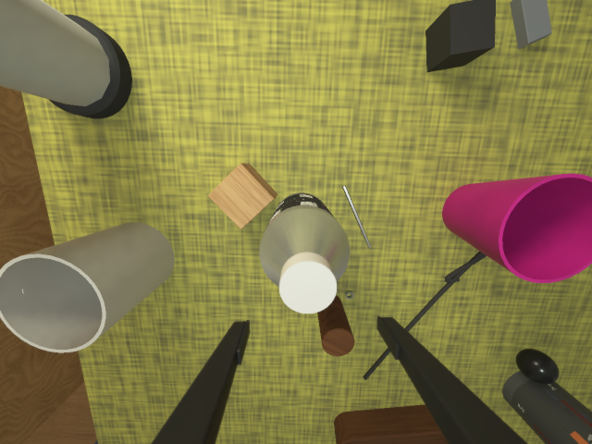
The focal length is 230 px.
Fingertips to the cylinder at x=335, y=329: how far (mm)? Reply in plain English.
The gap is 140 mm.
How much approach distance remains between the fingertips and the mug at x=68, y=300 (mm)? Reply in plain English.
Close to 123 mm.
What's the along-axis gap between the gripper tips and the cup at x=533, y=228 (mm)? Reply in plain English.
That'd be 122 mm.
